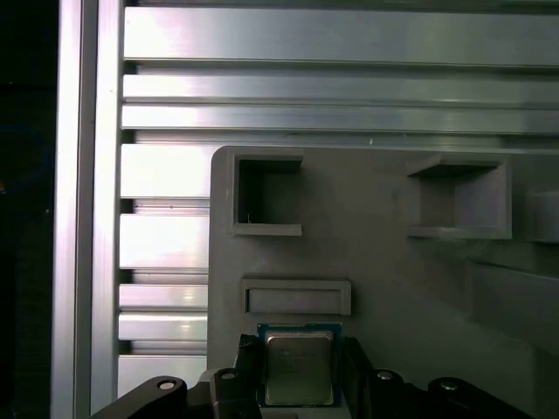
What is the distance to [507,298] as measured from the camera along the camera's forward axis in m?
0.159

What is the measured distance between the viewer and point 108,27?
197mm

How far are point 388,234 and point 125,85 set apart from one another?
0.172 metres

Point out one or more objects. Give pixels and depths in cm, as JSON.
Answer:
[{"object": "plate", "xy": [367, 263], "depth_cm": 18.9}]

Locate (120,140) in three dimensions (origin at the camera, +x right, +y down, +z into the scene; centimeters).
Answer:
(-9.2, -4.2, 19.8)

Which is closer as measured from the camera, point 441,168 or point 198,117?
point 441,168

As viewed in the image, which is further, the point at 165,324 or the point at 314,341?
the point at 165,324

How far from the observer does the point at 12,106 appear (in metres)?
1.053

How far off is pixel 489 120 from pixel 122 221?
220 millimetres

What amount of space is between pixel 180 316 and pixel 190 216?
2.25 inches

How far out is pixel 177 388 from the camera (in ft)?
0.329

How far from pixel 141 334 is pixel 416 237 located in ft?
0.536

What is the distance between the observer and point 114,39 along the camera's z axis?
197mm

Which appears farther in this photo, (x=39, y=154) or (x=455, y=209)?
(x=39, y=154)

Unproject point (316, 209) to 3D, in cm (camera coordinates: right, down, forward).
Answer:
(2.0, -0.3, 18.9)

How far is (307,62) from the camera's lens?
0.199 metres

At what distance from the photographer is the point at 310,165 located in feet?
0.624

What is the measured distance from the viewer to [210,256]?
188 millimetres
